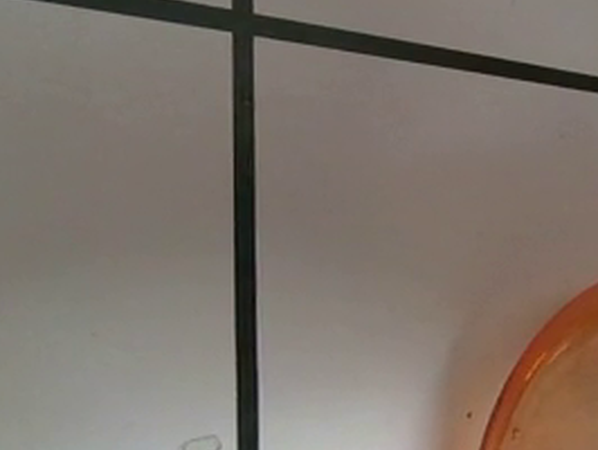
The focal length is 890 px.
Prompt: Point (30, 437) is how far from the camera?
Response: approx. 0.131 meters

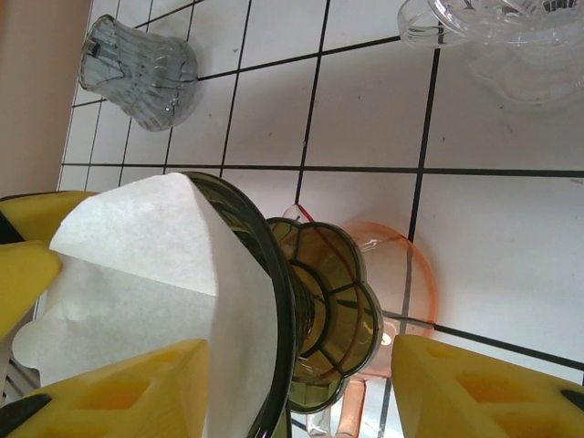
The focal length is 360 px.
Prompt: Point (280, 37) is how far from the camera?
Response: approx. 0.338 meters

